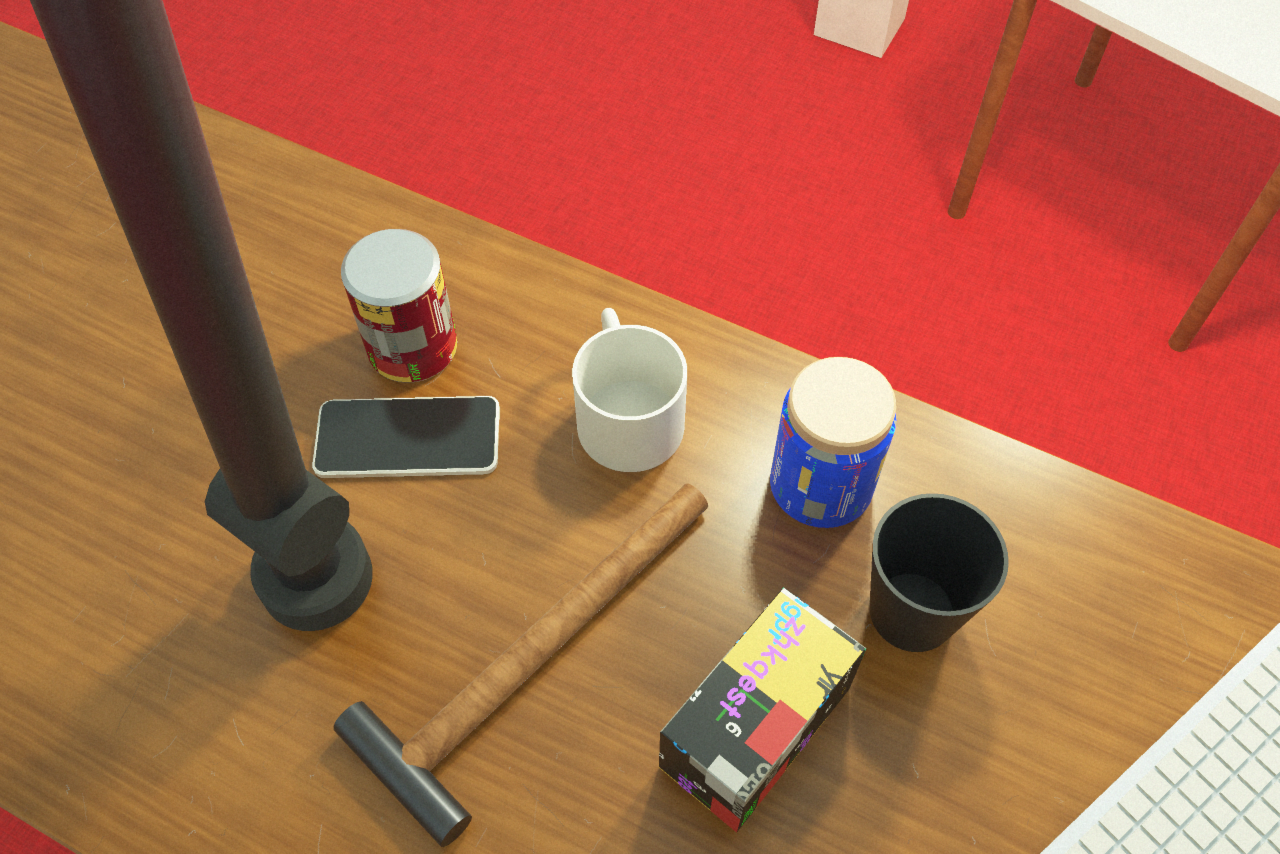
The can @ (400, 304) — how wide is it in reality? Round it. Best guess: 7 cm.
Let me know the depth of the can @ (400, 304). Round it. About 90 cm.
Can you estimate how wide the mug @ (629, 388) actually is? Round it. Close to 9 cm.
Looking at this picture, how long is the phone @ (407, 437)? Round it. It's about 14 cm long.
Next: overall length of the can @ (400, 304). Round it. Around 12 cm long.
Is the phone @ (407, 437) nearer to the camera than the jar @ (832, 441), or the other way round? Going with the jar.
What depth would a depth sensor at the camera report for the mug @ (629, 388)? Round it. That's 99 cm.
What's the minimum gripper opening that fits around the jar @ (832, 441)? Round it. Close to 8 cm.
